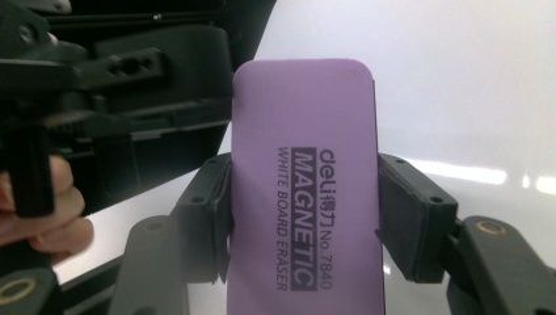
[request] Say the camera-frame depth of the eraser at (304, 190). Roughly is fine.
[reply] 3 in.
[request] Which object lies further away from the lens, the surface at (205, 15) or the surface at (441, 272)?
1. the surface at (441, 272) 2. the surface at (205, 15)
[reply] 2
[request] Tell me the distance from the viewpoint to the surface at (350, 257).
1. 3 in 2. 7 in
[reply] 1
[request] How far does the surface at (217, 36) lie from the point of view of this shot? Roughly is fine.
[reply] 3 in.
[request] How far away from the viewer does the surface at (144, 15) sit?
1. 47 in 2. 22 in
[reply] 1
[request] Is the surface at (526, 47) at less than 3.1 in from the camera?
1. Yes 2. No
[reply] 2
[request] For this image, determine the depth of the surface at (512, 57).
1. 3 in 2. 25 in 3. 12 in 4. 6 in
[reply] 4
